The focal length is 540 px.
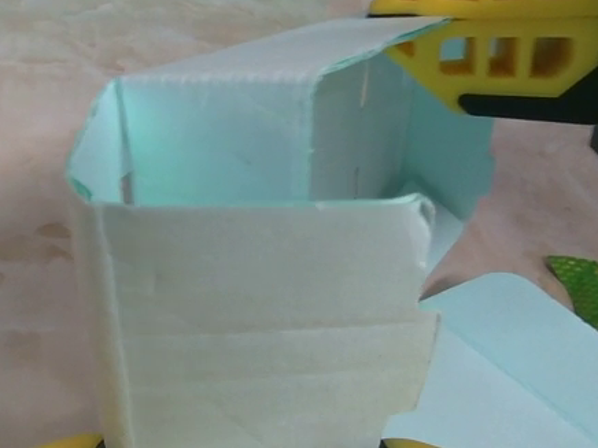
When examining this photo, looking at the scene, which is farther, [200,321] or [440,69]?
[440,69]

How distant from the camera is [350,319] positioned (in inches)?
2.88

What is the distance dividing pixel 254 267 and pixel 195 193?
0.030m

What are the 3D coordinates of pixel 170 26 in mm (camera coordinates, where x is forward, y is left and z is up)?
(321, 76, 116)

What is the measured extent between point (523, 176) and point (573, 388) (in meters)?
0.176

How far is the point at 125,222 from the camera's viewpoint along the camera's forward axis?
6.1 cm

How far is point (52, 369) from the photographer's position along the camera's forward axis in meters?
0.158

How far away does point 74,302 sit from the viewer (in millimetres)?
177

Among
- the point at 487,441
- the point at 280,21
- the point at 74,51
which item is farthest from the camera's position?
the point at 280,21

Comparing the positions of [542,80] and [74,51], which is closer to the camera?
[542,80]

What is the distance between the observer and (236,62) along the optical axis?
95mm

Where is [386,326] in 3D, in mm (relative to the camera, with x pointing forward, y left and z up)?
(75, -12, -14)

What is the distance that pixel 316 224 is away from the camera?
0.067 meters

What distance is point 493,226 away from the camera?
322 mm

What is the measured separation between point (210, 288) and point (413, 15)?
12.8cm

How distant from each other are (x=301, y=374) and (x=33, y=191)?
0.543 ft

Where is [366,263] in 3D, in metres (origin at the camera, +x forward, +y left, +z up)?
(0.071, -0.009, -0.005)

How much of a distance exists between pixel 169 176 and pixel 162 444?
1.75 inches

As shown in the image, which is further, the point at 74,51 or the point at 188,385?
the point at 74,51

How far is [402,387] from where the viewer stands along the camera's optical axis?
0.262 ft

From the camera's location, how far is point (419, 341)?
77mm

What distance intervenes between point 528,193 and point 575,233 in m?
0.037

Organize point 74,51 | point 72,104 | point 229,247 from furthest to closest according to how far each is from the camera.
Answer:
point 74,51, point 72,104, point 229,247
